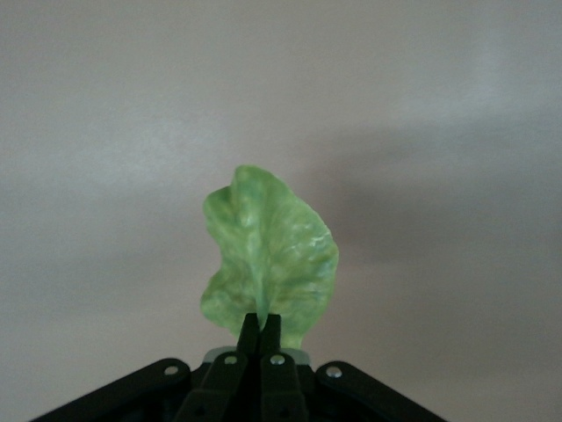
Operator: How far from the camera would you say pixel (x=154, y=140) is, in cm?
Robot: Close to 34.6 cm.
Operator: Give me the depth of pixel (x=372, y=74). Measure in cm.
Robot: That's 33.5 cm.
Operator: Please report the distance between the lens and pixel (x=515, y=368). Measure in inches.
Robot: It's 15.5 in away.
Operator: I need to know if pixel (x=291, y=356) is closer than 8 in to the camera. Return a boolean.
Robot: true
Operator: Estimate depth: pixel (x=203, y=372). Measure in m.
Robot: Approximately 0.117 m.
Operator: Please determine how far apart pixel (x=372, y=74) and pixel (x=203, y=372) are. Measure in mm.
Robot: Roughly 314 mm.
